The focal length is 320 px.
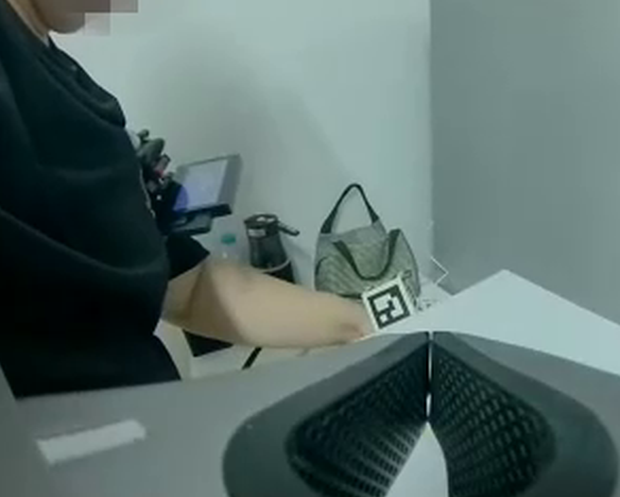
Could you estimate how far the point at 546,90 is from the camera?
0.363 m

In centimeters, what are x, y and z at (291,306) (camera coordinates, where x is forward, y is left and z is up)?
(47.8, 2.6, -8.1)

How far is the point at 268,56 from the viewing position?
2.028ft

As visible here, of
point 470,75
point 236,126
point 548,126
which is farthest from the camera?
point 236,126

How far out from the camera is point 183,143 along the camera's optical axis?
2.141 ft

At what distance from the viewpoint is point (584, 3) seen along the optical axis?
0.251 meters

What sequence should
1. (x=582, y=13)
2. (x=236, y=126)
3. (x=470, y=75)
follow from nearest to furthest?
(x=582, y=13) → (x=470, y=75) → (x=236, y=126)

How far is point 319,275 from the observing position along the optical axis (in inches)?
30.01

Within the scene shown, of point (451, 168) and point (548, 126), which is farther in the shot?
point (451, 168)

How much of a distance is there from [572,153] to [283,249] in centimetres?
59.1

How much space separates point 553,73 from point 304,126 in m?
0.513

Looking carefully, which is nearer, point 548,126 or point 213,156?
point 548,126

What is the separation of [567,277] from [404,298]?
307mm

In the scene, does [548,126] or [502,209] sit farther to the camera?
[502,209]

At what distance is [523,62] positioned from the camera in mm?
380

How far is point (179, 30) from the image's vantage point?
1.853 feet

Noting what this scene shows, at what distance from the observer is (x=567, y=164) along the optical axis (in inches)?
14.89

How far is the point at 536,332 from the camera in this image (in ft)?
0.861

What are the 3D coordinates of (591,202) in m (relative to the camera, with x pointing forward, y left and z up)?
(0.365, -0.422, 0.053)

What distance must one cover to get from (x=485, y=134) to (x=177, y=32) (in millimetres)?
630

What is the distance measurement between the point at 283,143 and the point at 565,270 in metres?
0.623

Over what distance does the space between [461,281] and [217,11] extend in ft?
2.591

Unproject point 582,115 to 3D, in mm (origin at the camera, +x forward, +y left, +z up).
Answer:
(326, -387, 185)
